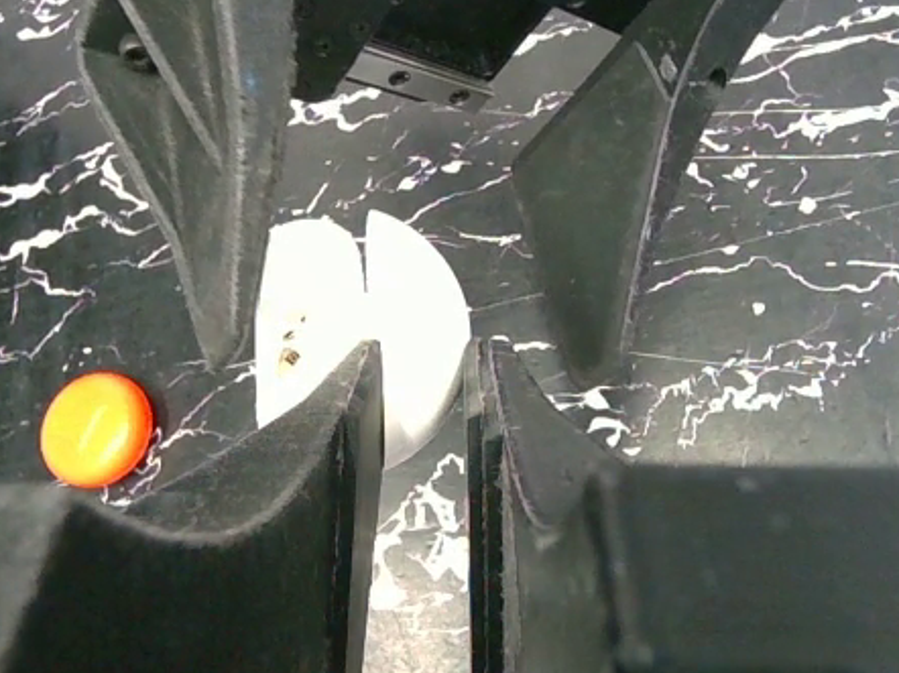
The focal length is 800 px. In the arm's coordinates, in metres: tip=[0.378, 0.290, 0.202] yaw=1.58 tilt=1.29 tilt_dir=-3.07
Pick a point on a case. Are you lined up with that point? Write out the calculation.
Case: at (330, 340)
Spot straight below the gripper: (427, 353)
Gap right in the image ≈ -0.018 m
Gap up in the image ≈ 0.003 m
Image right, in the arm's axes = (cos(yaw), sin(yaw)) = (cos(1.58), sin(1.58)) = (-0.009, 1.000)
Image up, in the arm's axes = (-sin(yaw), cos(yaw)) = (-1.000, -0.009)
Move = gap right · image right + gap up · image up = -0.018 · (-0.009, 1.000) + 0.003 · (-1.000, -0.009) = (-0.003, -0.018) m
Target = tip + move = (0.378, 0.290) + (-0.003, -0.018) = (0.375, 0.272) m
Length of the move = √((-0.003)² + (-0.018)²) = 0.018 m
Lined up (within 0.02 m)? 0.018 < 0.02, so yes
